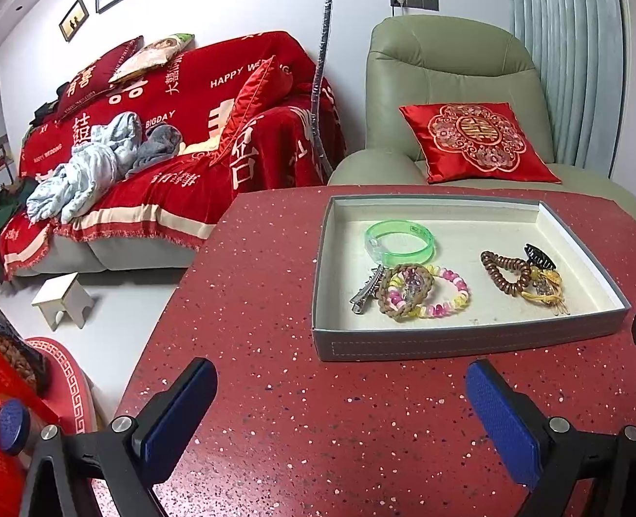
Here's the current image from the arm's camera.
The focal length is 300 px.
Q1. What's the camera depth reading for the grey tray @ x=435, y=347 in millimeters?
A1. 195

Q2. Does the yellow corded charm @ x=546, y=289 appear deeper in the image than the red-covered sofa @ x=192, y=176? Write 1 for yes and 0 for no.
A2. 0

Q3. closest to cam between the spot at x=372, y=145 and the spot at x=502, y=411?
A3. spot at x=502, y=411

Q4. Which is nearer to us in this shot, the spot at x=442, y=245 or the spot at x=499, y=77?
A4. spot at x=442, y=245

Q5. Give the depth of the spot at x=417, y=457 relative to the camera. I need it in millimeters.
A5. 147

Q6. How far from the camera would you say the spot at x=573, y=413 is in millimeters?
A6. 137

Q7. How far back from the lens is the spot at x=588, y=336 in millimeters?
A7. 179

